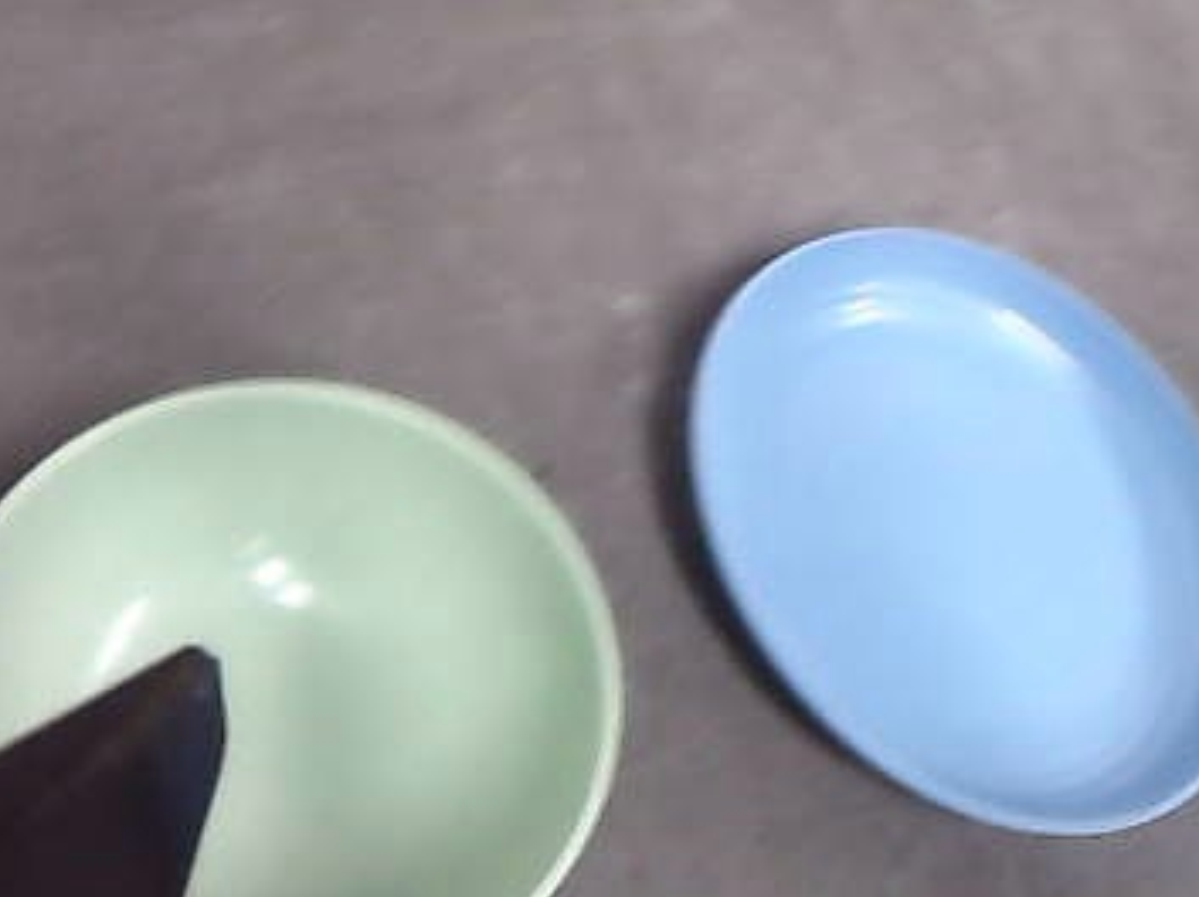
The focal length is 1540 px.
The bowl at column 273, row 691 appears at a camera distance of 14 in.
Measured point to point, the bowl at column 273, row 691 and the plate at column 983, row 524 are 9 in apart.
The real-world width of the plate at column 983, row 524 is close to 8 in.
